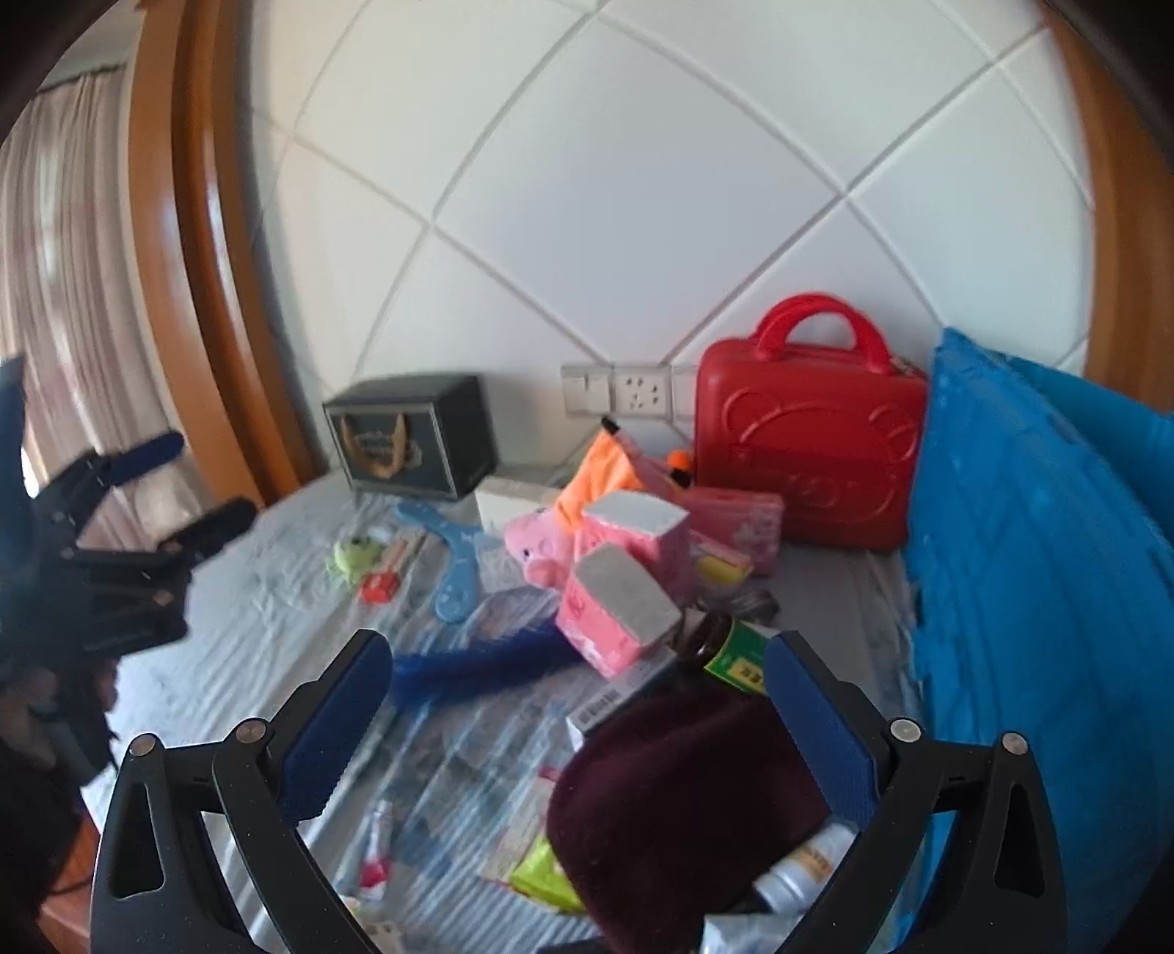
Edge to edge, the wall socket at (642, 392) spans three inches.
